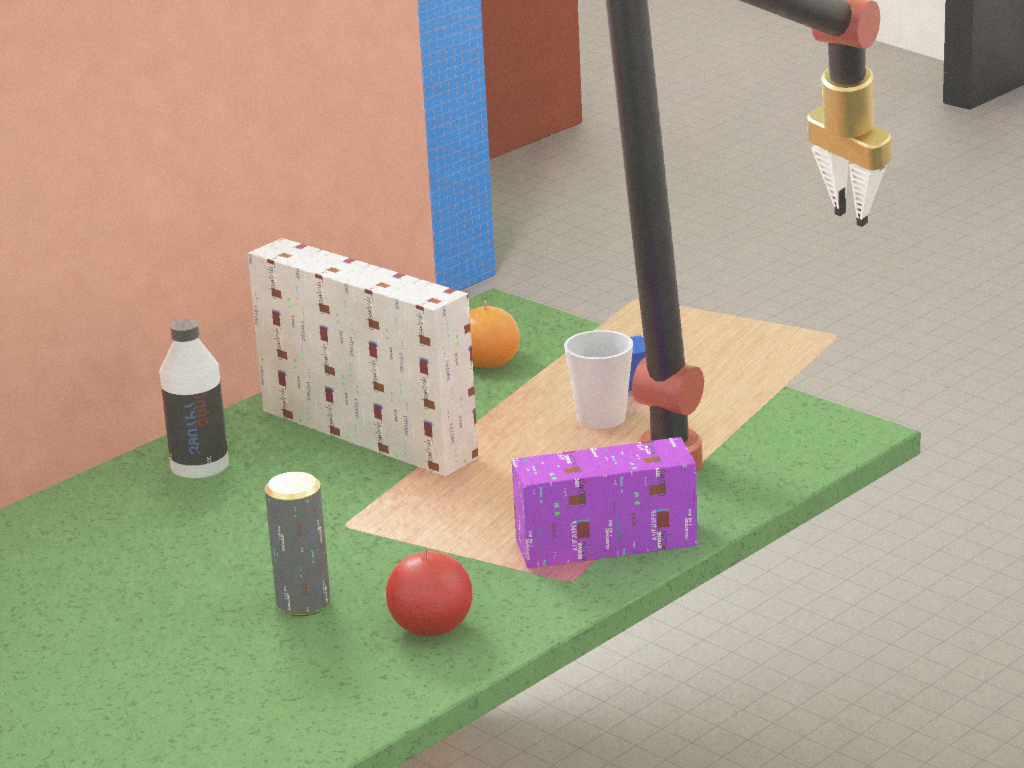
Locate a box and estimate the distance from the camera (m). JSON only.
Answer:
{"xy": [365, 354], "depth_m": 2.743}

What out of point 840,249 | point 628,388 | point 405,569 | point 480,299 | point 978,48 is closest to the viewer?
point 405,569

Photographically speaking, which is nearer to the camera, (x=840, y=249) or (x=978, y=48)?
(x=840, y=249)

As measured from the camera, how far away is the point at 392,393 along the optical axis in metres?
2.736

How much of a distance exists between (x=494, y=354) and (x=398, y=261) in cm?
33.2

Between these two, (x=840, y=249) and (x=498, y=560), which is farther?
(x=840, y=249)

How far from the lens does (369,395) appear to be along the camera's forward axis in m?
2.763

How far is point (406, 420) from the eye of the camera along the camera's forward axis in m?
2.737

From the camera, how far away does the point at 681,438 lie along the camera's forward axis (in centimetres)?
257.8

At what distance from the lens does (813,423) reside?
2.803 meters

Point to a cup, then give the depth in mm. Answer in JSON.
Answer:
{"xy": [599, 376], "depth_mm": 2778}

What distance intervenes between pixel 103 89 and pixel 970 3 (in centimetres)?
320.4

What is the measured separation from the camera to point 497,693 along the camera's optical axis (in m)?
2.361

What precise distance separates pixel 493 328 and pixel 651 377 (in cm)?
32.1

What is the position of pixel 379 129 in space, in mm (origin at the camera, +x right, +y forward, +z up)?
(-162, 3136, 311)

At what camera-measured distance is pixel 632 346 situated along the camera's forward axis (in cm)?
279.3

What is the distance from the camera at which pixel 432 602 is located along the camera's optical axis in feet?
7.836

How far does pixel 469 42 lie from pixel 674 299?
2230 mm

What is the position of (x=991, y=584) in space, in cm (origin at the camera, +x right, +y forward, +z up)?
(71.5, 382.4, -29.9)
